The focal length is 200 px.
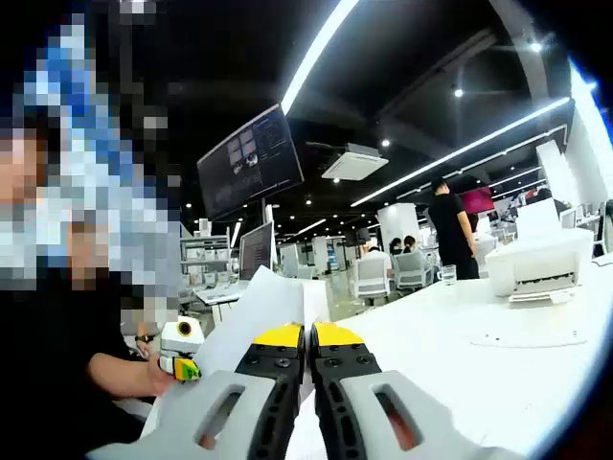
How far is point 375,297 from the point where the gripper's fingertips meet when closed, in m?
2.627

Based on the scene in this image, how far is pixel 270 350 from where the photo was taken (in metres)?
0.076

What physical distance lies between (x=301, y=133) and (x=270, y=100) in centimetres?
82.4

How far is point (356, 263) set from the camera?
2.686 meters

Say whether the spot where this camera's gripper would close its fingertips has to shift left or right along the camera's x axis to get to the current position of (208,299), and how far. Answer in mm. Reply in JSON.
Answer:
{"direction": "left", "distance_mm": 330}

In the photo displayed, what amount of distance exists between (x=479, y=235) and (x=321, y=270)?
3.773 meters

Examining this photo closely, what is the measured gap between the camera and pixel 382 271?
2529 millimetres

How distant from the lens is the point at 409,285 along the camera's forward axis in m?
2.586

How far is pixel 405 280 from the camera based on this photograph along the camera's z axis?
8.663 feet

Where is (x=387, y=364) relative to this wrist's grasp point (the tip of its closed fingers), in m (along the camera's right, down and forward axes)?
(0.141, 0.195, 0.173)

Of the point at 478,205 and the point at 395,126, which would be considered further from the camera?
the point at 395,126

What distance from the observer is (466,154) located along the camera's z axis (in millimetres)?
3270

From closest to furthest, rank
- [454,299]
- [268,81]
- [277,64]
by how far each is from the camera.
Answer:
1. [454,299]
2. [277,64]
3. [268,81]

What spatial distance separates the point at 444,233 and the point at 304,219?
3801 mm

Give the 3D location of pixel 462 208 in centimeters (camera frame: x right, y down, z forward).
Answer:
(153.6, -24.0, 155.9)

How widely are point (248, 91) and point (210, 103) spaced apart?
0.523 m

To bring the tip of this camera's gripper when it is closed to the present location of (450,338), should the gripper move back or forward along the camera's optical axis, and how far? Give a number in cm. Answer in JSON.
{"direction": "forward", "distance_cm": 18.0}

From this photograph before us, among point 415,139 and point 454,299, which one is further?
point 415,139

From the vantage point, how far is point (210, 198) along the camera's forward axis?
3.133ft

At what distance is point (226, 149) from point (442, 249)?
2139 mm

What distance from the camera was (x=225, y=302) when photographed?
568 millimetres

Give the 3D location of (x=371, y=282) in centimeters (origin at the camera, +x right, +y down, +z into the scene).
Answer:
(84.0, 65.3, 251.0)

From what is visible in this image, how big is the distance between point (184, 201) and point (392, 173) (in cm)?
504.5

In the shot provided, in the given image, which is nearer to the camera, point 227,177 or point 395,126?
point 227,177

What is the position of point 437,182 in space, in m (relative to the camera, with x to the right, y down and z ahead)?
(1.424, -0.550, 1.832)

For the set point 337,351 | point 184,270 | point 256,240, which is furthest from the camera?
point 184,270

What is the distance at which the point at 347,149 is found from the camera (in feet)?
9.422
